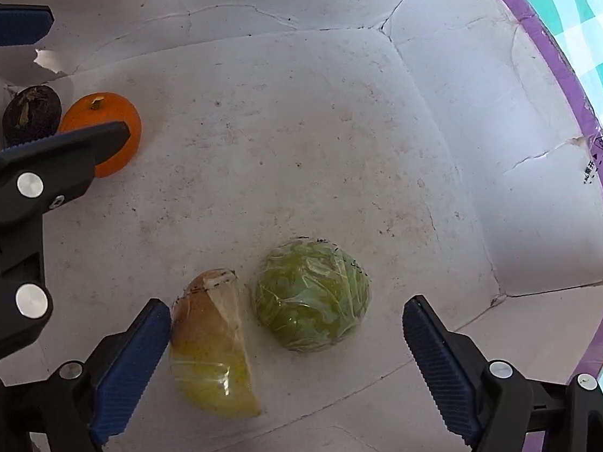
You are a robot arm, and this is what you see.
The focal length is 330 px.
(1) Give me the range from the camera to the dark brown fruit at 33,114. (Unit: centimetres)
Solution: Roughly 13.9 cm from the viewpoint.
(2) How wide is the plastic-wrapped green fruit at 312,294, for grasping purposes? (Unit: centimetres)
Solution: Approximately 5.4 cm.
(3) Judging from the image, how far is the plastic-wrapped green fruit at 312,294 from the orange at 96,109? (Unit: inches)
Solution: They're about 5.4 in apart.
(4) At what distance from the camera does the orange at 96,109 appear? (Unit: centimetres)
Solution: The depth is 13.8 cm.
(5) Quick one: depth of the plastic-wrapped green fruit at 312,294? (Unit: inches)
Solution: Around 5.6 in.
